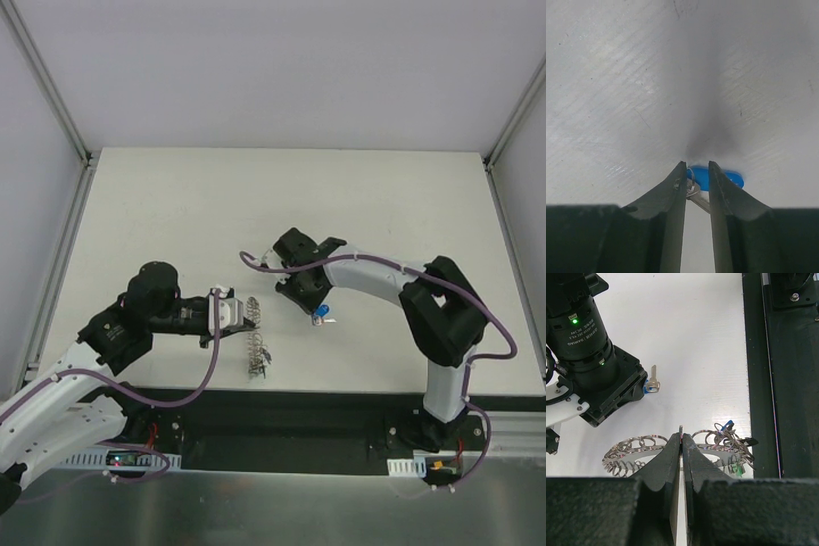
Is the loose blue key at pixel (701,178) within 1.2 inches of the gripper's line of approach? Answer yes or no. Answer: yes
